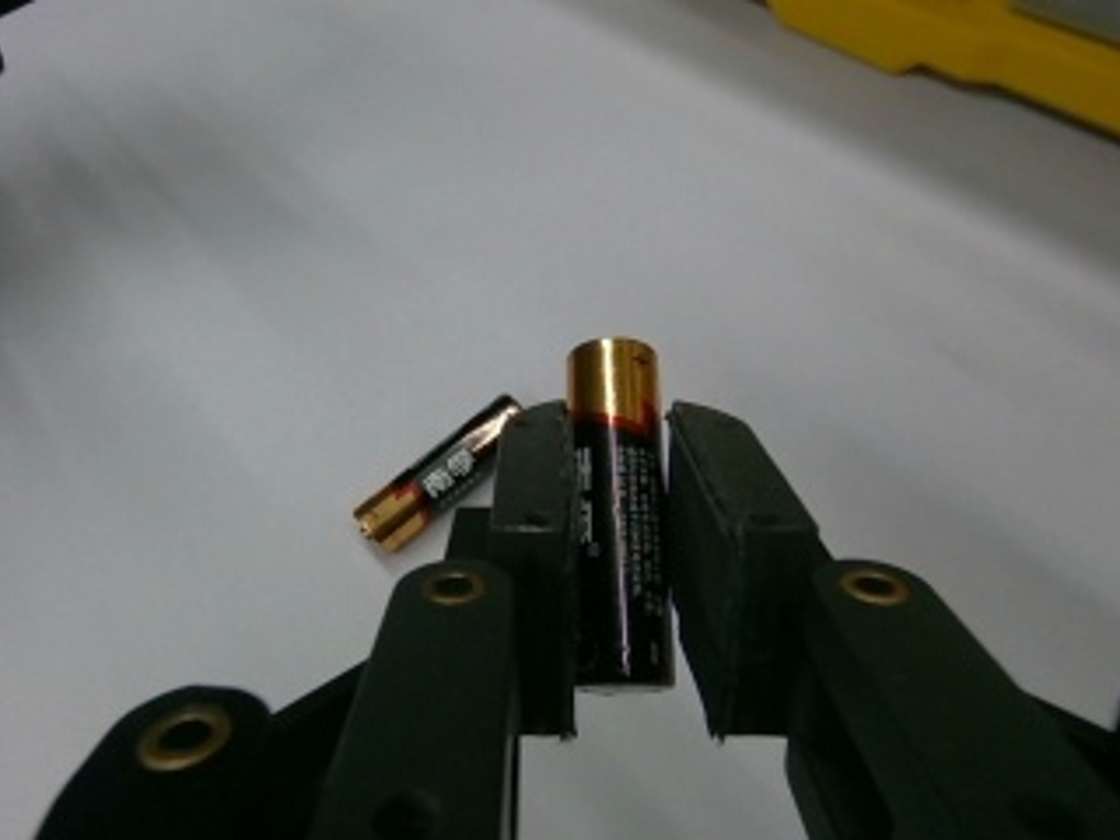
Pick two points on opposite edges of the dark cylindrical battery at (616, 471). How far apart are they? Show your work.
Physical size ≈ 4.0 cm
Endpoints: (612, 340), (625, 686)
Size in pixels = √((625 − 612)² + (686 − 340)²) = 346 px
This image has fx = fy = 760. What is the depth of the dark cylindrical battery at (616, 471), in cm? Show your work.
Distance = focal length × physical size / size in pixels = 760 × 4.0 / 346 = 8.8 cm
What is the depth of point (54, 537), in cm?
20.5
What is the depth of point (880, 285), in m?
0.208
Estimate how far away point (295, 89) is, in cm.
30.4
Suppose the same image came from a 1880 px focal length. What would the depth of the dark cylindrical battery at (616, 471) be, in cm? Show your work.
Distance = focal length × physical size / size in pixels = 1880 × 4.0 / 346 = 21.7 cm
